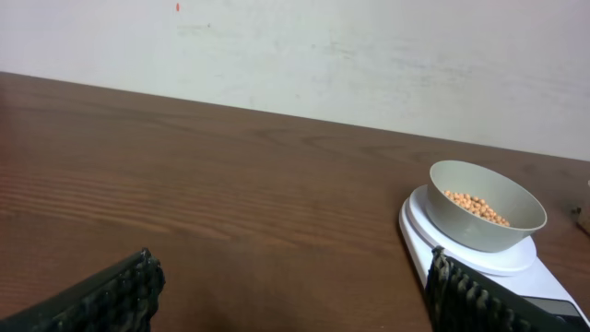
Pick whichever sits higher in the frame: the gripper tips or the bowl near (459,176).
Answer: The bowl near (459,176)
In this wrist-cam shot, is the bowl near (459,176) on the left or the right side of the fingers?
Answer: Right
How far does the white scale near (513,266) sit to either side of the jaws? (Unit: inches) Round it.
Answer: Right by 9 in
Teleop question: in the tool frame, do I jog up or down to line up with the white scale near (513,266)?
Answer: Down
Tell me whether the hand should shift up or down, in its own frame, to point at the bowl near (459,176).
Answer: Down
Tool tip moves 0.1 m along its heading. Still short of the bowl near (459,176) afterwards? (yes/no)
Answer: Yes
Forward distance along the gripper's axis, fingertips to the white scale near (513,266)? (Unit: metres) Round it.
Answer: About 0.16 m
